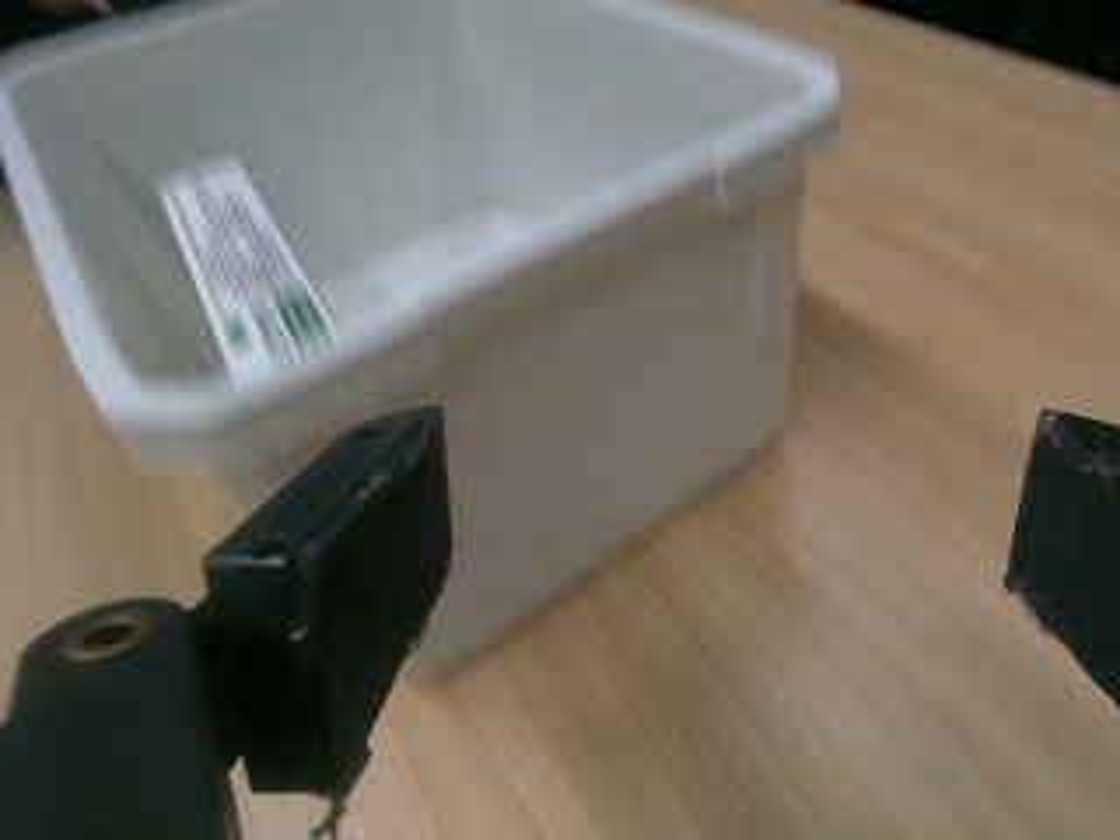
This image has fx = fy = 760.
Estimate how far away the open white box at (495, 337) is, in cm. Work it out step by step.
Actual size ≈ 17.9 cm
Edge pixels: (64, 337), (789, 337)
Apparent size = 789 - 64 = 725 px
Distance from the camera = focal length * actual size / apparent size = 760 * 17.9 / 725 = 18.8 cm
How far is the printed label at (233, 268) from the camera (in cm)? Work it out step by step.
Actual size ≈ 2.6 cm
Edge pixels: (196, 283), (287, 247)
Apparent size = sqrt((287 - 196)^2 + (283 - 247)^2) = 98 px
Distance from the camera = focal length * actual size / apparent size = 760 * 2.6 / 98 = 20.2 cm
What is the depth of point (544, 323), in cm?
17.0
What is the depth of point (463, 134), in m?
0.360
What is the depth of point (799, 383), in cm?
29.5
